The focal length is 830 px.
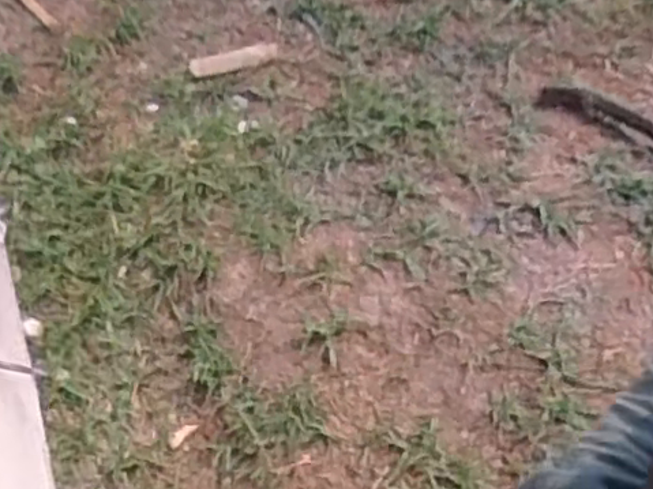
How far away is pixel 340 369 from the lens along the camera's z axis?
0.705m

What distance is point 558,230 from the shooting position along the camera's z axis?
77.4 cm

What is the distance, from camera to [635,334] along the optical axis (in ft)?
2.334

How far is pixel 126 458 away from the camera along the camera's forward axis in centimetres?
69.5

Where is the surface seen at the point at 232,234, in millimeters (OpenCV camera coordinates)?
(-92, -9, 802)

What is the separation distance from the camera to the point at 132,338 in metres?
0.767

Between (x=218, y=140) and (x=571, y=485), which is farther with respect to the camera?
(x=218, y=140)

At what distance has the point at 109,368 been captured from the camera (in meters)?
0.751

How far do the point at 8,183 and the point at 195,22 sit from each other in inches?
11.65

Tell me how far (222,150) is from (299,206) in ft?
0.380

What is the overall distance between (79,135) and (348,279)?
36.7 centimetres

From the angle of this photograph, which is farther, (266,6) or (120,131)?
(266,6)

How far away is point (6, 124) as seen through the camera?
939 mm

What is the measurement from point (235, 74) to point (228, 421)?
410 mm

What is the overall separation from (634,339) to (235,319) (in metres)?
0.328

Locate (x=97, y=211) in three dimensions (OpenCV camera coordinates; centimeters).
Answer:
(-23.9, -3.5, 84.4)

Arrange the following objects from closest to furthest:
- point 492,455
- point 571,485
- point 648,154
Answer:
1. point 571,485
2. point 492,455
3. point 648,154

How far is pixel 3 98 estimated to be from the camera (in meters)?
0.959

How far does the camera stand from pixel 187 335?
29.54 inches

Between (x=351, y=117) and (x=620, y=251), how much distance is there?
0.931ft

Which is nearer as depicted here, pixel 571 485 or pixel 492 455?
pixel 571 485

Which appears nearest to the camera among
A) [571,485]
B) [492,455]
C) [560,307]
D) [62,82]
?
[571,485]

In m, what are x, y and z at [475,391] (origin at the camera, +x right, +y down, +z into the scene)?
(0.115, 0.118, 0.680)
